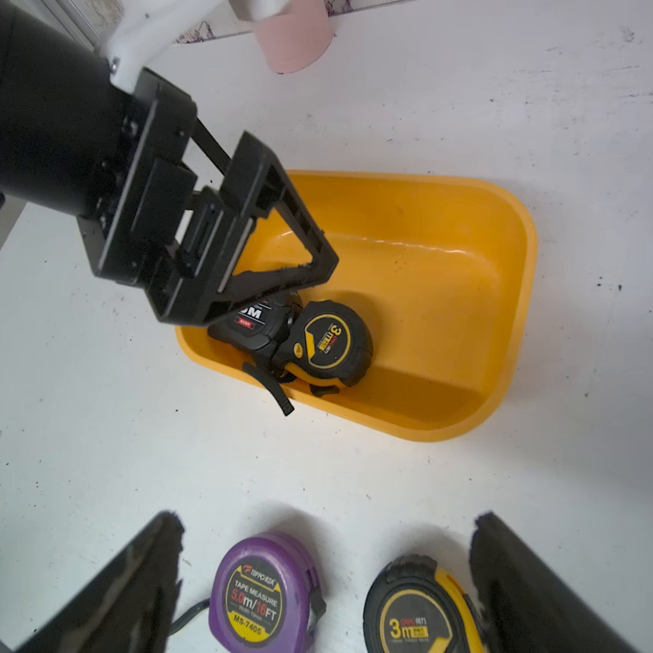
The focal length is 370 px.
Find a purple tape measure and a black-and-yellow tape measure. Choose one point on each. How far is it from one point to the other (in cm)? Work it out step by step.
Purple tape measure: pixel (265, 602), depth ~ 22.4 cm
Black-and-yellow tape measure: pixel (421, 615), depth ~ 19.4 cm
Difference across the image ~ 8.8 cm
Depth difference = 22.4 - 19.4 = 3.0 cm
Total distance = sqrt(difference across the image**2 + depth difference**2) = sqrt(8.8**2 + 3.0**2) = 9.3 cm
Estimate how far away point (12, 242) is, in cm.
53.6
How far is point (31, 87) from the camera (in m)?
0.115
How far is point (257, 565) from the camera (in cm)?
23.1
